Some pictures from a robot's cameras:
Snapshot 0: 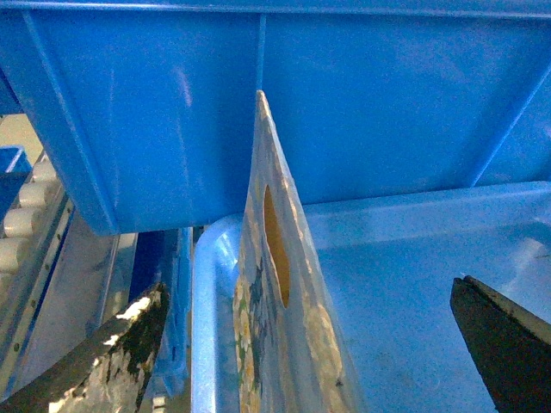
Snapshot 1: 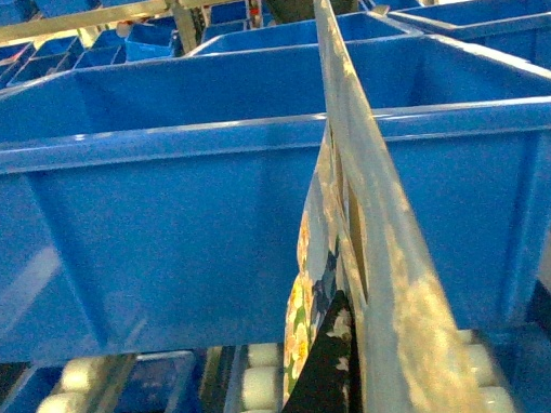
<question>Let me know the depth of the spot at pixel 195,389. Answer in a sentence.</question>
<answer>It's roughly 83.4 cm from the lens.</answer>
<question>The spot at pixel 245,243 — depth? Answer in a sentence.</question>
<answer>That's 28.1 cm.</answer>
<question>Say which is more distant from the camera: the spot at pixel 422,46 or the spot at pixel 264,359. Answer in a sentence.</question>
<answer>It's the spot at pixel 422,46.</answer>
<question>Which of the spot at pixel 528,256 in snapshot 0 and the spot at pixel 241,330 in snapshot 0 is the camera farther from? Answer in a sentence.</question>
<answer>The spot at pixel 528,256 in snapshot 0 sits farther back.</answer>
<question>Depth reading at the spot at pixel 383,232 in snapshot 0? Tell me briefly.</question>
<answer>Estimated at 28.3 cm.</answer>
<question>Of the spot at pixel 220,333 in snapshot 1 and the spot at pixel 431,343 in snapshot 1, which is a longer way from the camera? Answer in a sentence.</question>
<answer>My answer is the spot at pixel 220,333 in snapshot 1.</answer>
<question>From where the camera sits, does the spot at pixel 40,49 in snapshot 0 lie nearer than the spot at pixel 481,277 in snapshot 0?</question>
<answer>yes</answer>
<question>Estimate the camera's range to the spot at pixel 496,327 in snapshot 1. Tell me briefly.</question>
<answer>Somewhere near 30.3 cm.</answer>
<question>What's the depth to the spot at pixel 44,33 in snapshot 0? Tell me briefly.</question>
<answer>14.7 cm, roughly.</answer>
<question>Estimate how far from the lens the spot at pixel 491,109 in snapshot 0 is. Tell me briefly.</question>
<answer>Somewhere near 24.7 cm.</answer>
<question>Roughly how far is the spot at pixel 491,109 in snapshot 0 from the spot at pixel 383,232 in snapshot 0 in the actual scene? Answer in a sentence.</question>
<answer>I get 11.8 cm.</answer>
